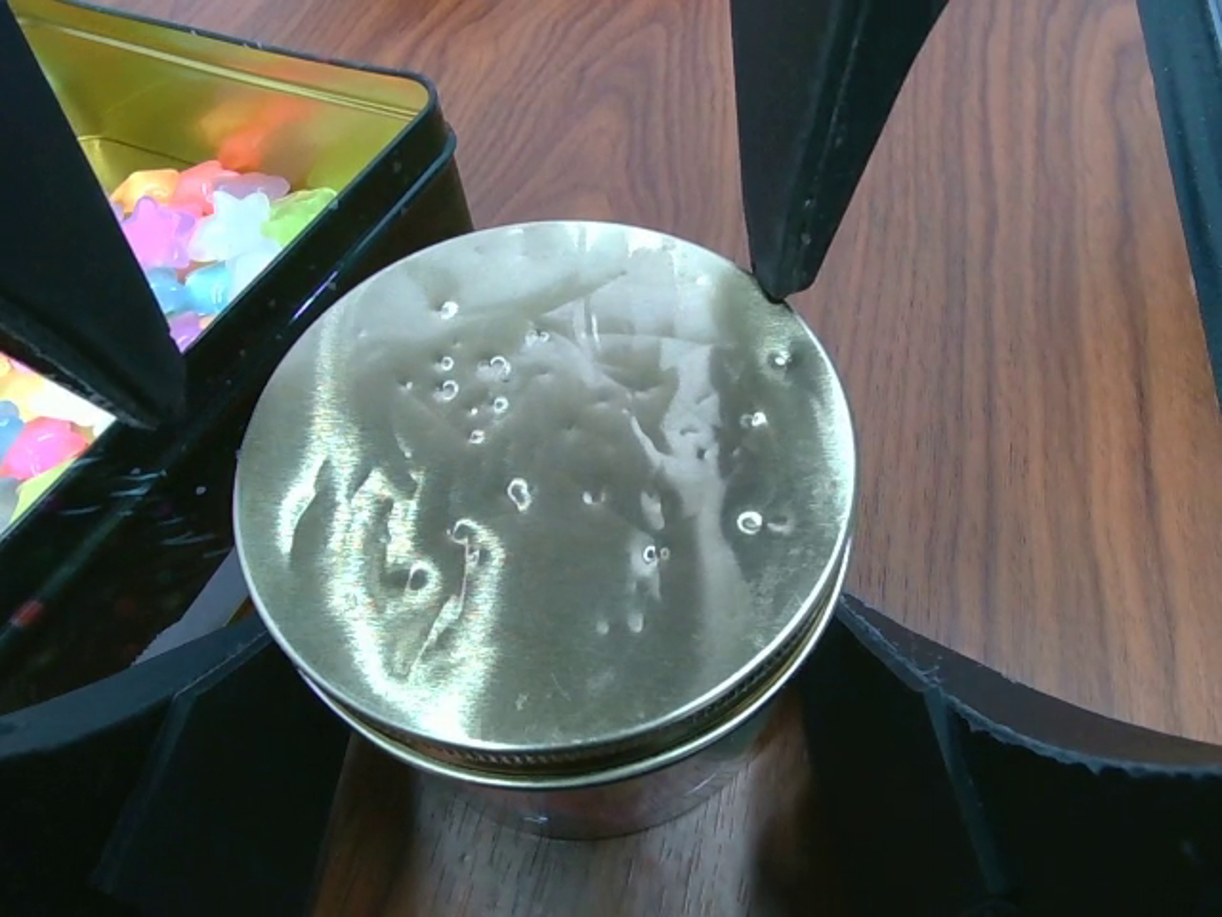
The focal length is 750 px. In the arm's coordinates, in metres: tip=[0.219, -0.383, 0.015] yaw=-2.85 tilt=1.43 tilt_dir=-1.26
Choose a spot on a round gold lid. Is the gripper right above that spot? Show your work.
Round gold lid: at (548, 469)
Spot straight below the gripper: (582, 587)
Gap right in the picture ≈ 0.004 m
Gap up in the picture ≈ -0.010 m (as if seen from straight overhead; perspective puts the point's pixel above the landing spot)
Picture right, in the arm's axes = (cos(yaw), sin(yaw)) = (cos(-2.85), sin(-2.85)) = (-0.958, -0.287)
Picture up, in the arm's axes = (-sin(yaw), cos(yaw)) = (0.287, -0.958)
Move = gap right × picture right + gap up × picture up = 0.004 × (-0.958, -0.287) + (-0.010) × (0.287, -0.958) = (-0.007, 0.008) m
Goal = tip + move = (0.219, -0.383) + (-0.007, 0.008) = (0.212, -0.375) m
Distance to move = √((-0.007)² + 0.008²) = 0.011 m
Lined up (within 0.02 m)? 0.011 < 0.02, so yes
